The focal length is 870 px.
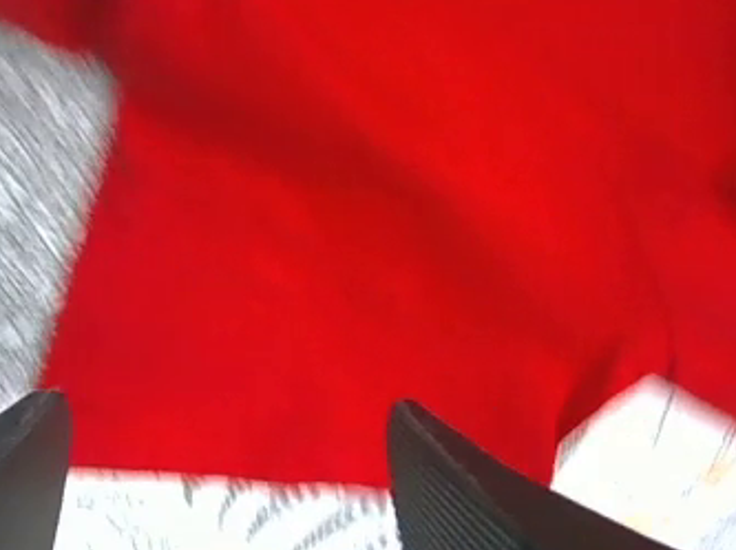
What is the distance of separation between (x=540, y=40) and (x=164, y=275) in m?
0.113

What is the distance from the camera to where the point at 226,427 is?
0.826 feet

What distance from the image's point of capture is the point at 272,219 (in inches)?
8.98

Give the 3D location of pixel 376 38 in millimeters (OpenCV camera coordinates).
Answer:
(2, -57, 215)

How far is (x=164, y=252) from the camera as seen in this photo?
22.5 centimetres

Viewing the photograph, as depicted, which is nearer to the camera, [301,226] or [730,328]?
[301,226]

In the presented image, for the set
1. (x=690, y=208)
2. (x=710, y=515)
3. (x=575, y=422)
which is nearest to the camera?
(x=690, y=208)

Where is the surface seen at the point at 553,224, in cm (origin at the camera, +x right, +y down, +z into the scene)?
(5.0, -1.4, 25.0)

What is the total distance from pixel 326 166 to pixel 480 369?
82mm

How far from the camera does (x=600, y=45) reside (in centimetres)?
23.4

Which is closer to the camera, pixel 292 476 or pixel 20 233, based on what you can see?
pixel 20 233

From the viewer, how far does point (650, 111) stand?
24.6 centimetres

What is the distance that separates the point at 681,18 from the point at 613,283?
0.240 feet

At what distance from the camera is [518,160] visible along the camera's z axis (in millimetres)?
239

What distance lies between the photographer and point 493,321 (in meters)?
0.259

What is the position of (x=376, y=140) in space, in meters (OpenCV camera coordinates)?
(0.002, -0.034, 0.225)

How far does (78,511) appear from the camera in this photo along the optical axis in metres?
0.254

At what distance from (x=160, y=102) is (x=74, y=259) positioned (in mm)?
49

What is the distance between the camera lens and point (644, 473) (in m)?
0.311

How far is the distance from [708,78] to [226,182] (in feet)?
0.428

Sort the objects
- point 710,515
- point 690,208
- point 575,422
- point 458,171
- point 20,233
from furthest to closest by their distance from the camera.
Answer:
1. point 710,515
2. point 575,422
3. point 690,208
4. point 458,171
5. point 20,233

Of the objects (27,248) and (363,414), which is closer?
(27,248)

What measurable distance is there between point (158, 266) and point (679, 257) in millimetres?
150
